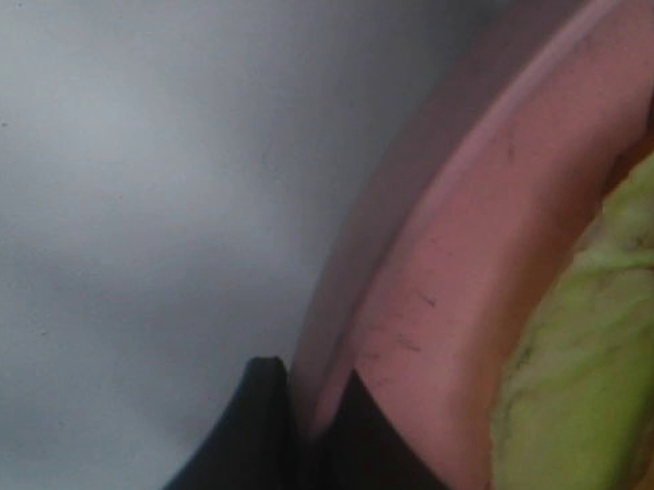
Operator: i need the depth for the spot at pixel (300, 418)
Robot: 9.8 cm.
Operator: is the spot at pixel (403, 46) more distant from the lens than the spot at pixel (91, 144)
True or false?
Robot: True.
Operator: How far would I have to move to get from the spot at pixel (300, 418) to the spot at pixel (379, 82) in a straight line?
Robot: 16.5 cm.
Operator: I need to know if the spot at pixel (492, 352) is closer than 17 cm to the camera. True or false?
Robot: True.
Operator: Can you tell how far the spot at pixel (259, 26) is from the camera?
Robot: 21.3 cm.
